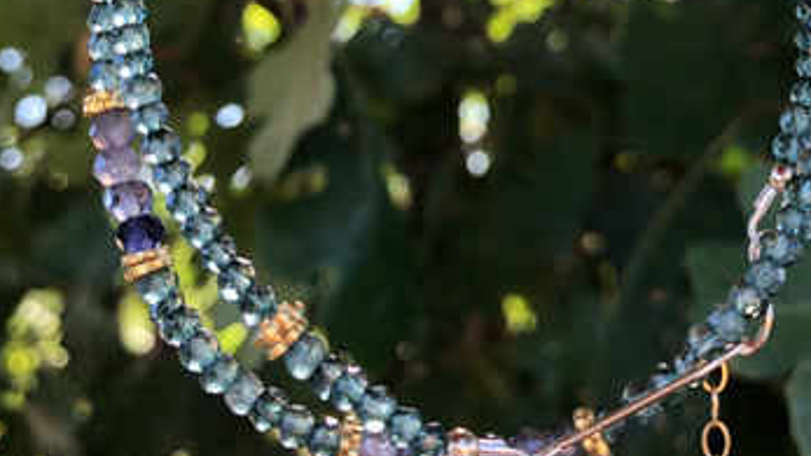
[request] Report the depth value at the beaded necklace.
A) 12.0 cm
B) 7.7 cm
C) 18.9 cm
[reply] C) 18.9 cm
